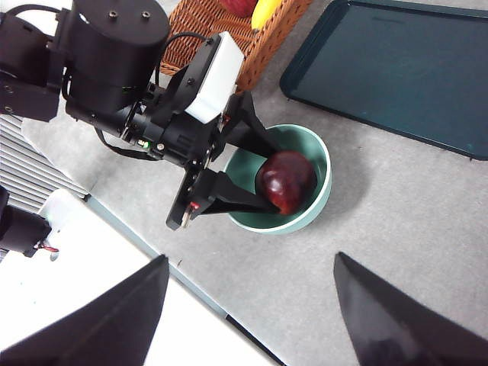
1. Say whether the arm needs to shift left or right to align with the teal bowl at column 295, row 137.
Right.
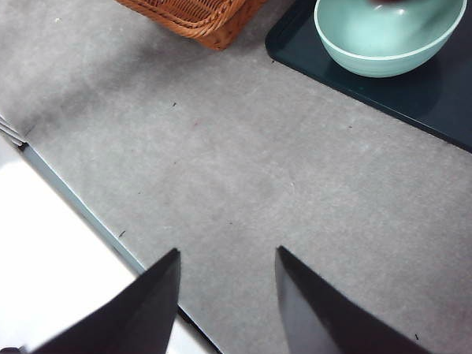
2. Say whether the arm needs to shift left or right to align with the dark tray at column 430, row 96.
Right.
